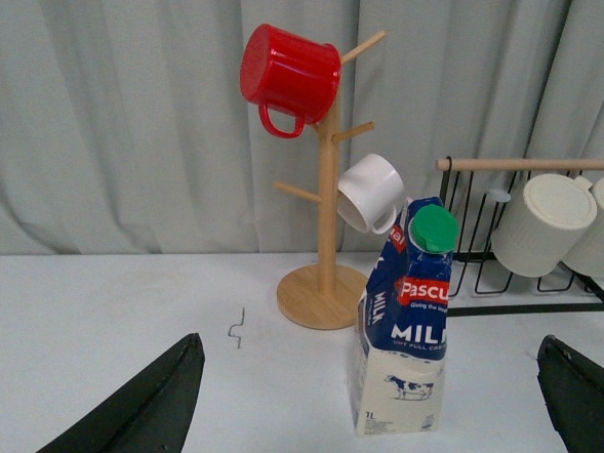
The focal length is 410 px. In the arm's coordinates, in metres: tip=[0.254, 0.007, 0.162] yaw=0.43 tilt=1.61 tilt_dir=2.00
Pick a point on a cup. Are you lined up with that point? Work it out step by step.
Cup: at (288, 71)
Going straight down, the gripper lands: below the picture
Gap right in the picture ~ -0.041 m
Gap up in the picture ~ 0.288 m
Picture right, in the arm's axes = (cos(yaw), sin(yaw)) = (cos(0.43), sin(0.43)) = (0.909, 0.417)
Picture up, in the arm's axes = (-sin(yaw), cos(yaw)) = (-0.417, 0.909)
Move = gap right * picture right + gap up * picture up = -0.041 * (0.909, 0.417) + 0.288 * (-0.417, 0.909) = (-0.157, 0.245) m
Target = tip + move = (0.254, 0.007) + (-0.157, 0.245) = (0.097, 0.252) m
Length of the move = sqrt((-0.157)**2 + 0.245**2) = 0.291 m
Lined up (within 0.02 m)? 0.291 >= 0.02, so no
